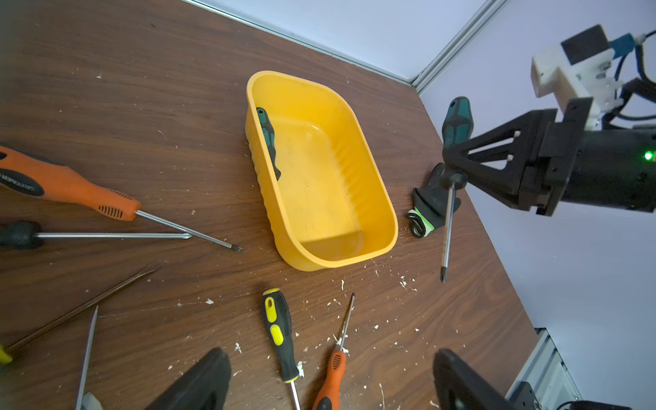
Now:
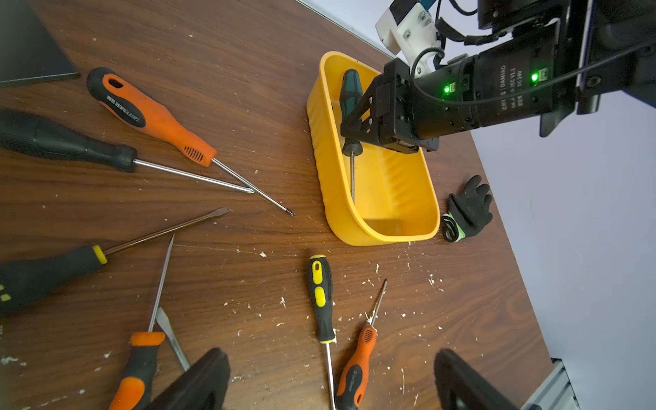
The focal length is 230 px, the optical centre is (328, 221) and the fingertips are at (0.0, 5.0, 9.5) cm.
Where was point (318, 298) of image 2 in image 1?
[275, 336]
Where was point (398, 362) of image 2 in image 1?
[375, 378]
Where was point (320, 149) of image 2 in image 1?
[260, 177]
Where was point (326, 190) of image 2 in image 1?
[271, 219]
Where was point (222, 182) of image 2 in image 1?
[151, 234]
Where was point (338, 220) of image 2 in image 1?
[286, 251]
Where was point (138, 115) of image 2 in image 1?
[32, 184]
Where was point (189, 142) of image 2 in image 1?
[103, 201]
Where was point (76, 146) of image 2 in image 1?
out of view
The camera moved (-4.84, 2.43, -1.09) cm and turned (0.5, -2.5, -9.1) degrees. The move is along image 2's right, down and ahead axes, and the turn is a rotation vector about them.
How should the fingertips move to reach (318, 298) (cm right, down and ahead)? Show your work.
In image 1: (275, 336)
Lens distortion: small
With the camera's turn undone = (275, 336) rotated by (-0.5, 2.5, 9.1) degrees = (268, 328)
Parallax in x = 268 - 318 = -50 px
Pixels from centre = 268 - 328 = -60 px
Depth = (focal length × move right - pixels from centre × move ahead) / parallax = (230 × (-4.84) - (-60) × (-1.09)) / (-50) = (-1113.2 - 65.4) / (-50) = -1178.6 / (-50) = 23.6 cm
Right of the camera ≈ -1.0 cm
Down from the camera ≈ 7.3 cm
From the fingertips = (right, down, depth) - fingertips = (-1.0, 7.3, 23.6) - (0.0, 5.0, 9.5) = (-1.0, 2.3, 14.1) cm
Is that point where the fingertips would close? no
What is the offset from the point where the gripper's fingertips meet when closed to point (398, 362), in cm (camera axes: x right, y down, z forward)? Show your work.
In image 1: (375, 378)
Lens distortion: small
With the camera's turn undone = (375, 378) rotated by (-0.5, 2.5, 9.1) degrees = (360, 389)
Parallax in x = 360 - 398 = -38 px
Pixels from centre = 360 - 328 = 32 px
Depth = (focal length × move right - pixels from centre × move ahead) / parallax = (230 × (-4.84) - 32 × (-1.09)) / (-38) = (-1113.2 - (-34.88)) / (-38) = -1078.32 / (-38) = 28.4 cm
Right of the camera ≈ 8.6 cm
Down from the camera ≈ 16.2 cm
From the fingertips = (right, down, depth) - fingertips = (8.6, 16.2, 28.4) - (0.0, 5.0, 9.5) = (8.6, 11.2, 18.9) cm
Is that point where the fingertips would close? no
